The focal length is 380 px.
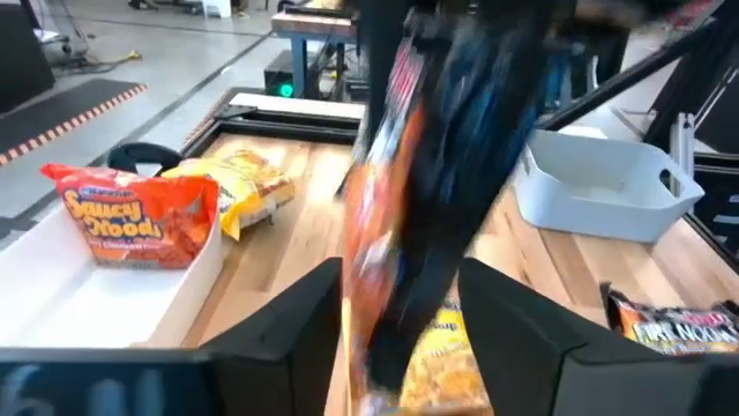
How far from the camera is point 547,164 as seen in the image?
1.853 feet

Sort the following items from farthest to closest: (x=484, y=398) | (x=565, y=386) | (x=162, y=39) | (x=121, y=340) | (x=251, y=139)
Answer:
(x=162, y=39) → (x=251, y=139) → (x=121, y=340) → (x=484, y=398) → (x=565, y=386)

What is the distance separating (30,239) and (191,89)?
10.835ft

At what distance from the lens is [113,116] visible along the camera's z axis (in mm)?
2678

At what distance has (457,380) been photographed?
0.28m

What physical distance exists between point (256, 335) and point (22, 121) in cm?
343.0

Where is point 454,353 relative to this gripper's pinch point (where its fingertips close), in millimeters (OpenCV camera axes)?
(57, 96, 193)

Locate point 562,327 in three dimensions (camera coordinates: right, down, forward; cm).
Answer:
(3.4, 2.1, 6.6)

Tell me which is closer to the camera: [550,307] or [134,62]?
[550,307]

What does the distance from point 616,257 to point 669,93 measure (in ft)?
0.99

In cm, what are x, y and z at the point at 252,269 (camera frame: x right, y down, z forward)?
(-12.9, 6.3, 40.4)

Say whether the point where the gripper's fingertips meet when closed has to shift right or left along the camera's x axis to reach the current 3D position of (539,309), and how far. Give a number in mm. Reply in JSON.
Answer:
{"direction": "right", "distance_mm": 23}

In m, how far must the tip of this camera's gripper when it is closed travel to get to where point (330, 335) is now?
0.03

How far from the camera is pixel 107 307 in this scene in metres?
0.35

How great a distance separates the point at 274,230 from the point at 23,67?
3.47 meters

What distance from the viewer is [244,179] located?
435 millimetres

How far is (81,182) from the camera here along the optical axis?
322 millimetres

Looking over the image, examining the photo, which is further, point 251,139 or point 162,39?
point 162,39

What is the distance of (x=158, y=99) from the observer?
9.711 ft

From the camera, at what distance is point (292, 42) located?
5.217 ft

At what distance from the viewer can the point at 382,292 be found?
0.11m

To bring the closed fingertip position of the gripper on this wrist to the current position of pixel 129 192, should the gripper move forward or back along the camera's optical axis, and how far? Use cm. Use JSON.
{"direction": "forward", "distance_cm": 21.4}

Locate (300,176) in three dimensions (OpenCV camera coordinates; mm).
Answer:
(-106, -52, 561)

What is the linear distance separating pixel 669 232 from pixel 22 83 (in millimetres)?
3796

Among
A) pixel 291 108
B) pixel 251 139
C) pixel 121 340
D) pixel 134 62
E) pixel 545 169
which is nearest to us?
pixel 121 340

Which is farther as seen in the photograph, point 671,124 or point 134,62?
point 134,62

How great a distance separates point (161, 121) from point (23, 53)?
1.14 meters
